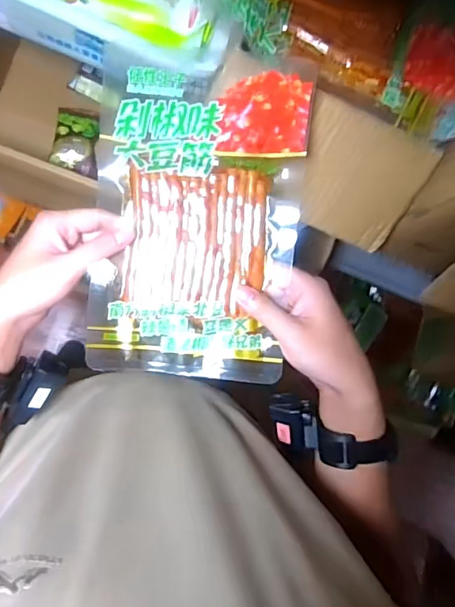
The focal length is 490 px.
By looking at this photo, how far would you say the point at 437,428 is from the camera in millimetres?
1249

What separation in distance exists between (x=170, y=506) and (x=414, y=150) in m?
0.40

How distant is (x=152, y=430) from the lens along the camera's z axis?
38.9 cm

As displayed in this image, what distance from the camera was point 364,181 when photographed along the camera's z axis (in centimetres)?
51.8

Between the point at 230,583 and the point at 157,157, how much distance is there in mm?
319

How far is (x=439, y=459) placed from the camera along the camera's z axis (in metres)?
1.74

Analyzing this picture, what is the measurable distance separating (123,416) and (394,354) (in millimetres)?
907

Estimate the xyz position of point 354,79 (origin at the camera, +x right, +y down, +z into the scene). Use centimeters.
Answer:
(12.2, -22.1, 49.4)

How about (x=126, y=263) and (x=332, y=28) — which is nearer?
(x=126, y=263)

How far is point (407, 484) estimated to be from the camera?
1714 millimetres

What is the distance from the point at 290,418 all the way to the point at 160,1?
498 millimetres

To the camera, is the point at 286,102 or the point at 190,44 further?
the point at 190,44

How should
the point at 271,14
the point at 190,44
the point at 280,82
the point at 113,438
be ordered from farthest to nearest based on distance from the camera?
the point at 190,44 > the point at 271,14 > the point at 280,82 > the point at 113,438

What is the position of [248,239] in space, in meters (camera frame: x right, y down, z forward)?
(0.015, -0.057, 0.433)

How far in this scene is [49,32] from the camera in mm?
533

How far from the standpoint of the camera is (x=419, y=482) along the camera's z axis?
1.72 metres

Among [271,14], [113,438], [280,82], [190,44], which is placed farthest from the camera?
[190,44]

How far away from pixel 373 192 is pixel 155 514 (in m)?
0.38

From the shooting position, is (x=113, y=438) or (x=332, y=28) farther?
(x=332, y=28)

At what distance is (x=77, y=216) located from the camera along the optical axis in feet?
1.33

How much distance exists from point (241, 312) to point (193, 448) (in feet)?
0.42

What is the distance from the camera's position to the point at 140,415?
16.18 inches

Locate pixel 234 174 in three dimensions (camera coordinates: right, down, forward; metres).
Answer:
(0.004, -0.112, 0.425)
